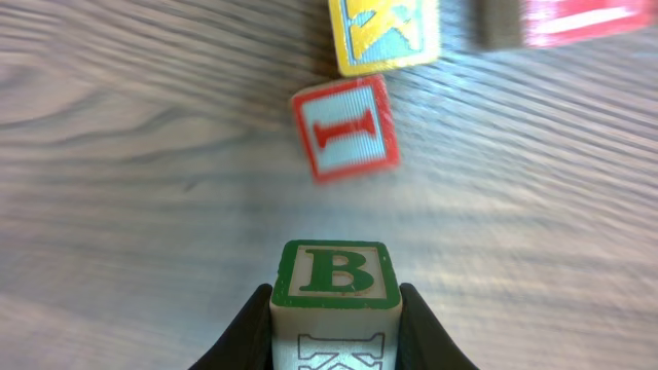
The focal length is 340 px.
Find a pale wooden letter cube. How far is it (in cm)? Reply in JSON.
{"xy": [336, 299], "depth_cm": 7.9}
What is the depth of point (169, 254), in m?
0.160
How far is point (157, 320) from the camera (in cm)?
17.3
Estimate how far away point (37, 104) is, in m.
0.138
